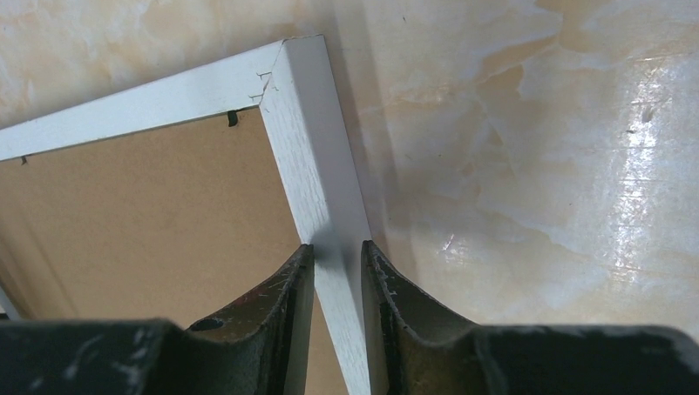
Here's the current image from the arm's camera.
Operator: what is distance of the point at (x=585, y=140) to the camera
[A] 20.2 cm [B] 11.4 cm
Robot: [B] 11.4 cm
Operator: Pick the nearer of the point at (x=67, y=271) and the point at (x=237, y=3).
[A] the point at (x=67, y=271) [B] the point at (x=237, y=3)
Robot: [B] the point at (x=237, y=3)
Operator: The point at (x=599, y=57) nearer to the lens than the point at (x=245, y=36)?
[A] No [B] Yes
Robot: [B] Yes
